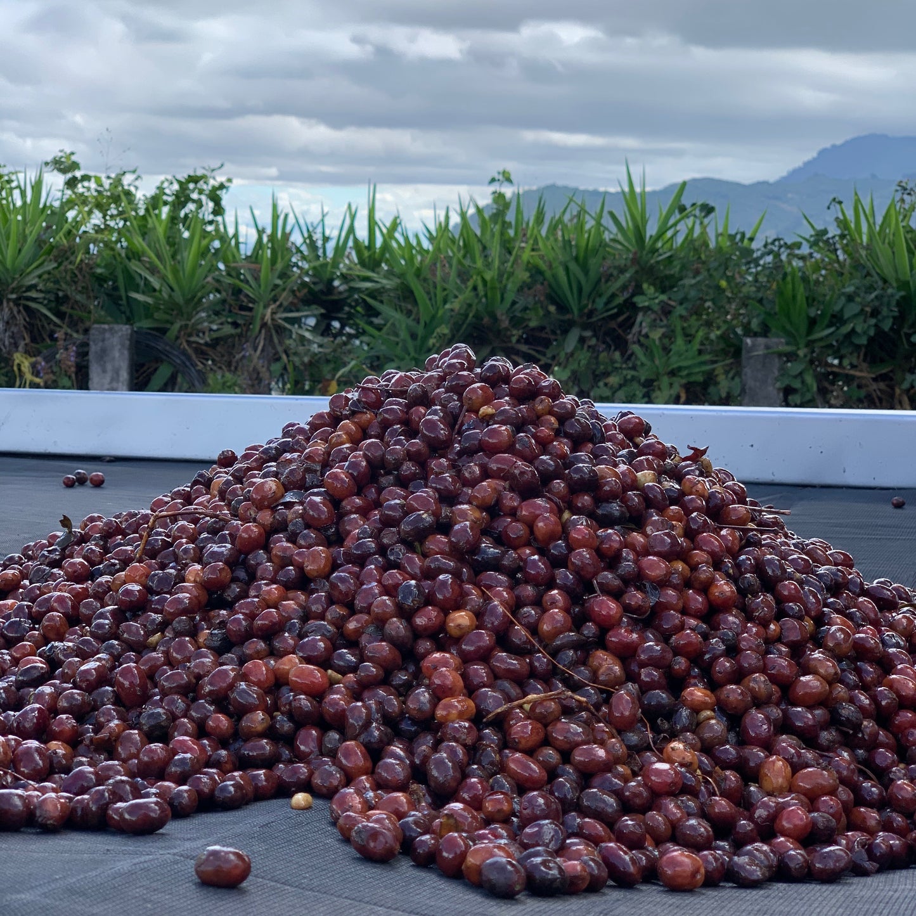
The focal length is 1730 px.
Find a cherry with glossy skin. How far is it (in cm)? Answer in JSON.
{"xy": [222, 866], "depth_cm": 46.4}
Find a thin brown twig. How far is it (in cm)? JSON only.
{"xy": [567, 670], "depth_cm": 55.2}
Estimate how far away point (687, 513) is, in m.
0.628
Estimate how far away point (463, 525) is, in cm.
58.9
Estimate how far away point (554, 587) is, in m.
0.580
